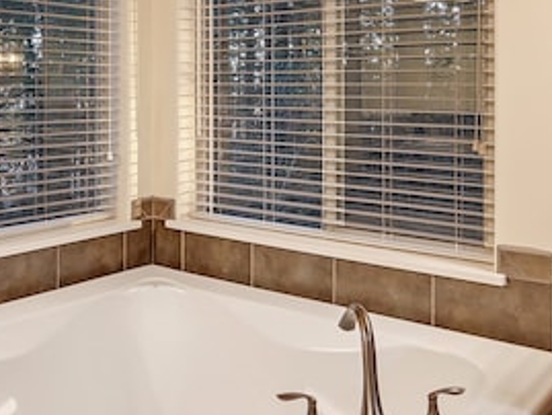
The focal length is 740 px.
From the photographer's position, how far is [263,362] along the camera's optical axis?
7.91 feet

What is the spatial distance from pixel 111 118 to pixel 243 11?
657 millimetres

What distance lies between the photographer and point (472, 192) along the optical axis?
2.38 metres

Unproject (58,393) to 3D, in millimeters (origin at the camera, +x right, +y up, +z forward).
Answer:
(-670, -566, 2268)

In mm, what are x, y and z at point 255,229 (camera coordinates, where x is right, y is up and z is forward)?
(-85, -76, 2809)

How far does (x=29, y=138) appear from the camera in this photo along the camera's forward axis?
2530 mm

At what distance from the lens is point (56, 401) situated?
2256 millimetres

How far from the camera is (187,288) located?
2.65 meters

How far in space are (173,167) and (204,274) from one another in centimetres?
43

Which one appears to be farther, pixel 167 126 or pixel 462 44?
pixel 167 126

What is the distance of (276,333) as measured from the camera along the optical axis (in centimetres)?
242

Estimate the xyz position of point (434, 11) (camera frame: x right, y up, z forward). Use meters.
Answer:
(0.49, 0.62, 2.35)

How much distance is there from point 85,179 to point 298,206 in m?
0.81

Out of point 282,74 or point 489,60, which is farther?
point 282,74

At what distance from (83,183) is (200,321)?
2.30ft

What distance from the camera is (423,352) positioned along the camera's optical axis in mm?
2204

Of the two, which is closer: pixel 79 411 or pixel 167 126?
pixel 79 411

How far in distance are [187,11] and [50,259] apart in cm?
110

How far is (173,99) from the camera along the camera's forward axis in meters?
2.89

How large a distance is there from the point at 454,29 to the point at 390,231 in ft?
2.23

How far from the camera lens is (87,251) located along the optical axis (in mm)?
2721
